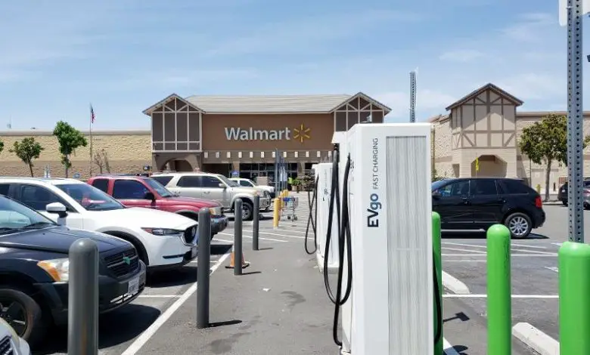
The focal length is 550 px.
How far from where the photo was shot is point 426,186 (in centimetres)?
388

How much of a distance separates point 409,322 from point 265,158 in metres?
48.2

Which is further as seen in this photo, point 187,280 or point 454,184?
point 454,184

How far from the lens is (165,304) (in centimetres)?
756

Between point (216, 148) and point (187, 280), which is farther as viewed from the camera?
point (216, 148)

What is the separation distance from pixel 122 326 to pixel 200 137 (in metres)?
45.5

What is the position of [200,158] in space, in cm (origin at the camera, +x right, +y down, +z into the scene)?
(-884, -173, 5122)

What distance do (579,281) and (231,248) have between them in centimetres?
1039

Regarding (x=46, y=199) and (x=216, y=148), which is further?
(x=216, y=148)

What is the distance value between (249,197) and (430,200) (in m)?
17.4

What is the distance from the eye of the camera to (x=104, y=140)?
55312 mm

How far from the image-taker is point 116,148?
180 ft

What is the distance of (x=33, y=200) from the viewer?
902 centimetres

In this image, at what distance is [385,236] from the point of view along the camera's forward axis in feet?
12.8

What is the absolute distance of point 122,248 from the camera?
246 inches

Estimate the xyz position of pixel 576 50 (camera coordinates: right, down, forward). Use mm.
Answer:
(2088, -941, 4086)

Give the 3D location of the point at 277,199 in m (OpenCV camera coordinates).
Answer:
(-0.59, 0.74, 18.92)

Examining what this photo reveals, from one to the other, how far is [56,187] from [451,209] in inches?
408

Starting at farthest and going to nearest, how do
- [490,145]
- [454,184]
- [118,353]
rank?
[490,145] → [454,184] → [118,353]

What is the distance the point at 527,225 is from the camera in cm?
1530

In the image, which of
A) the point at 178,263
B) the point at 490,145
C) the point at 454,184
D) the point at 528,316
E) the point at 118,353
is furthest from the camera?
the point at 490,145

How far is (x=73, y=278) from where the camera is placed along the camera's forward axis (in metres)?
3.48

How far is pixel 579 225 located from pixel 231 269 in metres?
7.07
